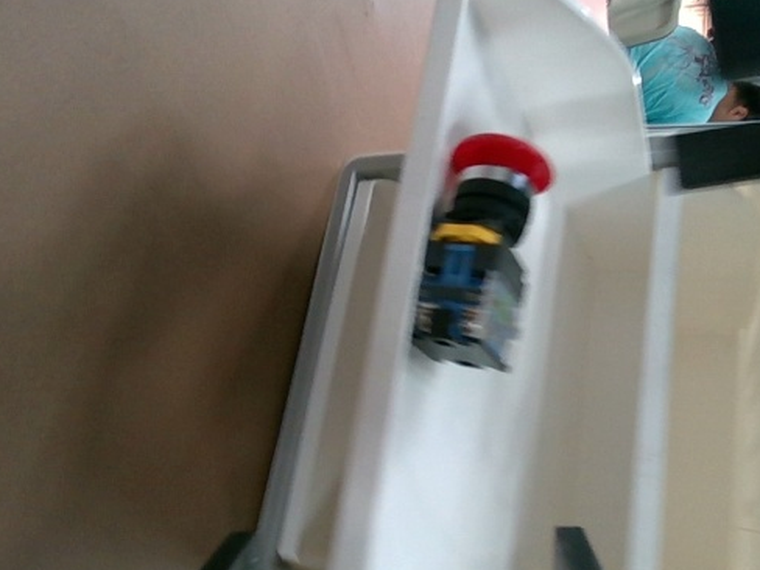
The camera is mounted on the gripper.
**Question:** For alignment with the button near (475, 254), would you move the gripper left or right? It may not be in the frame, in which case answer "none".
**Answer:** right

